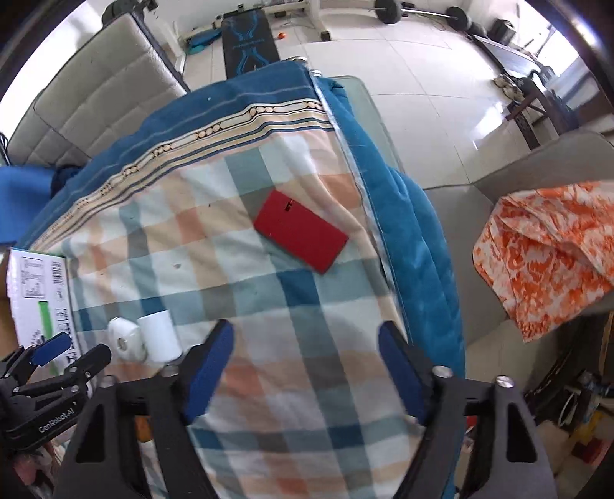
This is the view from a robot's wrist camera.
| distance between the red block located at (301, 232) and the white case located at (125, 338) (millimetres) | 191 |
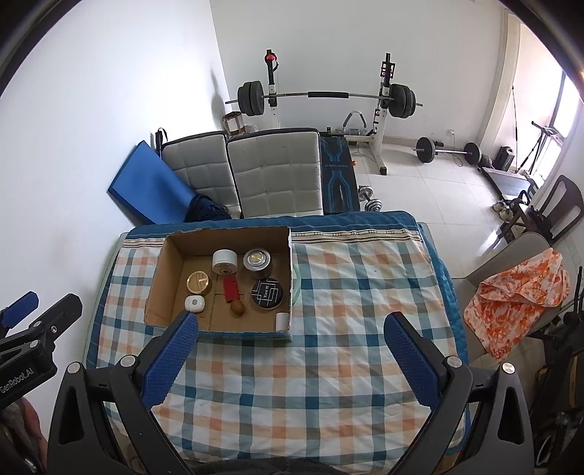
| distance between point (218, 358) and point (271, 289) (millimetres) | 210 |
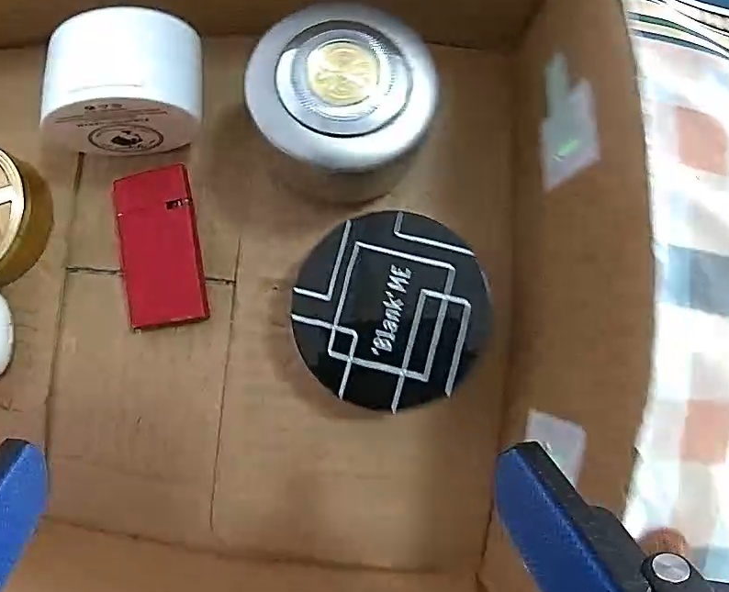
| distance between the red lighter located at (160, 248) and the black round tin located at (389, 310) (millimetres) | 99 |
